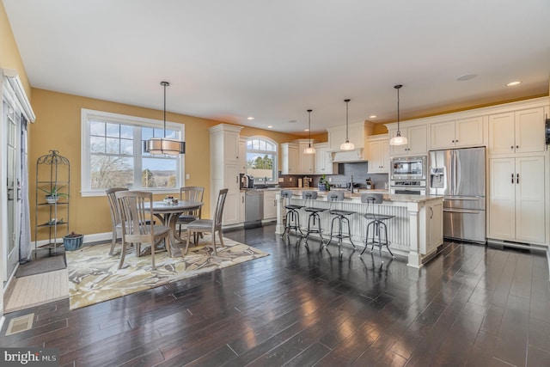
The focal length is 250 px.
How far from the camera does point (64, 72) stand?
356cm

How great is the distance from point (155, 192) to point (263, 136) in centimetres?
343

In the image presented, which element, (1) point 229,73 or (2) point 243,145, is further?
(2) point 243,145

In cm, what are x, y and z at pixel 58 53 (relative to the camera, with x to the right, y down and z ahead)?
(-264, -159, 304)

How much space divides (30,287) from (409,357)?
3722 mm

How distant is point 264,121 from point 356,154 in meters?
2.62

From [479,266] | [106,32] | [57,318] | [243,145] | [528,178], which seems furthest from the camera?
[243,145]

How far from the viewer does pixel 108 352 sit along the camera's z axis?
172 centimetres

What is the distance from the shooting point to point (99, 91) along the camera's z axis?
4.32 metres

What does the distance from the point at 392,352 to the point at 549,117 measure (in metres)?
4.73

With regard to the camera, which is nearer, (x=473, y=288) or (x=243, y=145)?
(x=473, y=288)

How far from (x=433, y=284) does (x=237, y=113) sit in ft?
15.7

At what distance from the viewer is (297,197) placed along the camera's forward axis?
5.15m

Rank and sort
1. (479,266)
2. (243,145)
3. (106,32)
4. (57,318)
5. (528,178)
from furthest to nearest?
(243,145) > (528,178) > (479,266) > (106,32) > (57,318)

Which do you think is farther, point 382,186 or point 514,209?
point 382,186

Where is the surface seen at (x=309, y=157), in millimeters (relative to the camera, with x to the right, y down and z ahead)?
(1118, -829, 8000)

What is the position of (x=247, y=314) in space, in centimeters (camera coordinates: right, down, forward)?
(-24, 116, 221)

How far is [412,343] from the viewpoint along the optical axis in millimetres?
1820

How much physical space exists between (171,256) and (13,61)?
293 cm

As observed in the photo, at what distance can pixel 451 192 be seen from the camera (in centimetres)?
482

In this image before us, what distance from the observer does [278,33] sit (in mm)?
2609

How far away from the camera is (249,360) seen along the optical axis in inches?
64.8

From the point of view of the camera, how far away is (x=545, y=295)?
2.55 metres
